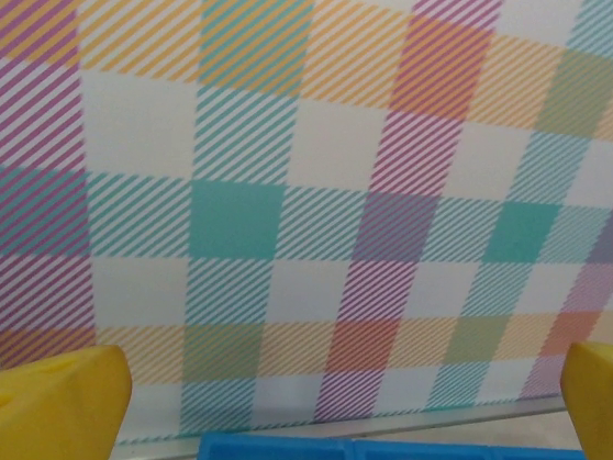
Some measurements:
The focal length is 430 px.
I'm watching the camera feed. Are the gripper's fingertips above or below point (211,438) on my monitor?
Above

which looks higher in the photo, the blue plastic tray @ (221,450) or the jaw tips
The jaw tips

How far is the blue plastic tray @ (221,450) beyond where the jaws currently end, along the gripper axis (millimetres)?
About 201 mm

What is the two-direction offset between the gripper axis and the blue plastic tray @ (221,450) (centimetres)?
Left 11.6 cm; down 32.4 cm

